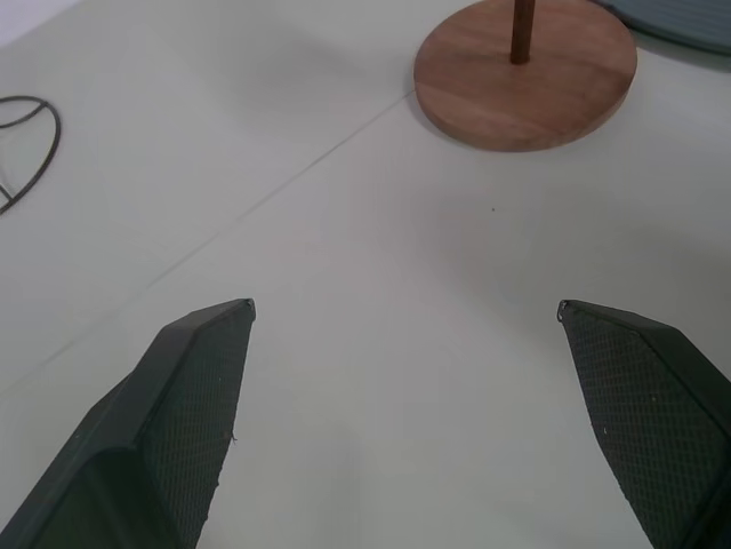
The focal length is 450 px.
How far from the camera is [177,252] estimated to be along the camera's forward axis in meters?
0.281

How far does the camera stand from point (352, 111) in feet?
1.011

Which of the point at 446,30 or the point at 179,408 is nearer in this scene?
the point at 179,408

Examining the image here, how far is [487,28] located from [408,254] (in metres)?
0.180

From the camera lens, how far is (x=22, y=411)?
0.252m

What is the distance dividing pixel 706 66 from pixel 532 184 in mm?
133

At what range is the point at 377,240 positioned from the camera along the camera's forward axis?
254mm

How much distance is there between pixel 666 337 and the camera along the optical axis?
0.074 meters

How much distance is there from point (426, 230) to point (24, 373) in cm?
25.0

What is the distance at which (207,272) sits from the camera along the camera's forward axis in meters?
0.269

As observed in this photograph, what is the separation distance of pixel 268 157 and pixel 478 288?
6.62 inches

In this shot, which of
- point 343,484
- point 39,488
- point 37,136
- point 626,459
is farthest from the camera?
point 37,136

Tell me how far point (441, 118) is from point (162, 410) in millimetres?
258

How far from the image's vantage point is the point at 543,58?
0.283m

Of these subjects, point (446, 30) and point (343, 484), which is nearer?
point (343, 484)

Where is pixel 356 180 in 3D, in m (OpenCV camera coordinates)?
(-0.005, -0.059, 0.279)

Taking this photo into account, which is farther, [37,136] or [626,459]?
[37,136]

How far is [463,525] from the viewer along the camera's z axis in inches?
6.53

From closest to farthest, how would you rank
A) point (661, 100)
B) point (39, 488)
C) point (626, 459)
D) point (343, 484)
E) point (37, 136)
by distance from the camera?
point (39, 488), point (626, 459), point (343, 484), point (661, 100), point (37, 136)

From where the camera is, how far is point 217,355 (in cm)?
7.8

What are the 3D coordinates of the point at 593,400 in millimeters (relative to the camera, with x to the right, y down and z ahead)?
(45, 25, 89)

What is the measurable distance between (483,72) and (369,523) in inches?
10.46

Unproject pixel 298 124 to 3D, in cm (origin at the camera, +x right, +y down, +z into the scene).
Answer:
(-4.7, -10.6, 31.3)
